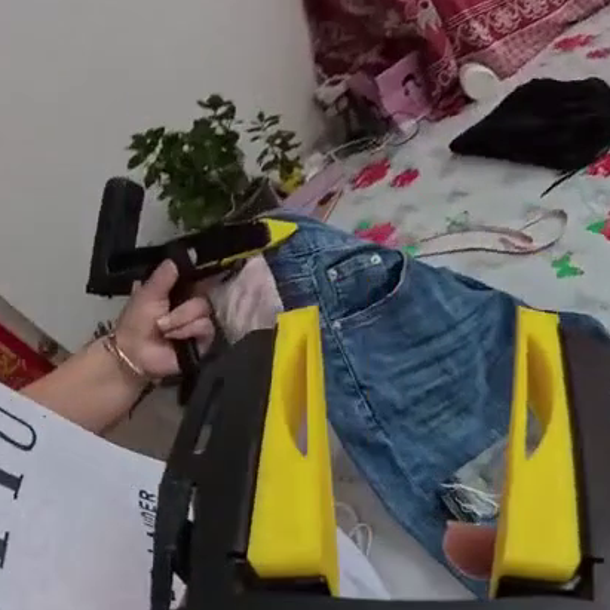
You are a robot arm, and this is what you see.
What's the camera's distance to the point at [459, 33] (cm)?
104.0 cm

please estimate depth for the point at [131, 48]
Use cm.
127.3 cm

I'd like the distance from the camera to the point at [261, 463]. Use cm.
7.6 cm

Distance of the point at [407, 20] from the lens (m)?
1.015 m

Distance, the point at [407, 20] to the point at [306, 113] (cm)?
59.7 cm

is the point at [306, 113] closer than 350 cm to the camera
yes

